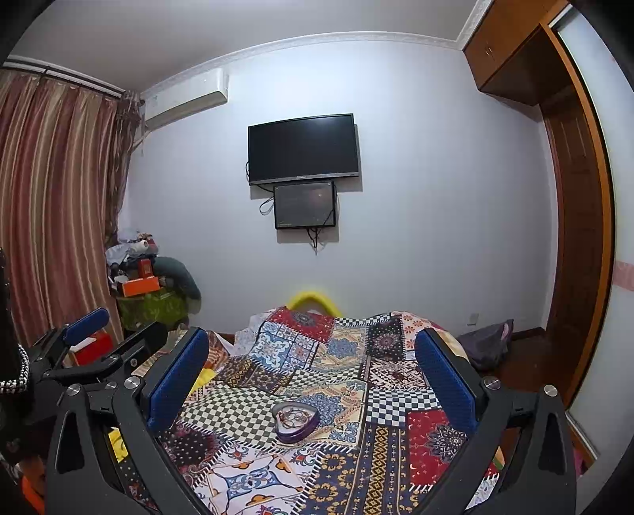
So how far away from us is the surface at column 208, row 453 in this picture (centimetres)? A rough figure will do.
33 centimetres

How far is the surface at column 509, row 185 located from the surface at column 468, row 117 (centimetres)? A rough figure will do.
59 centimetres

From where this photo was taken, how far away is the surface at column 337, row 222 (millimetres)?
1564 millimetres

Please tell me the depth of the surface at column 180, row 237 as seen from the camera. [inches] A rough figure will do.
70 inches

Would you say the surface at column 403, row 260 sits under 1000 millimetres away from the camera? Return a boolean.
false

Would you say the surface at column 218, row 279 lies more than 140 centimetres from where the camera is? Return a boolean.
true

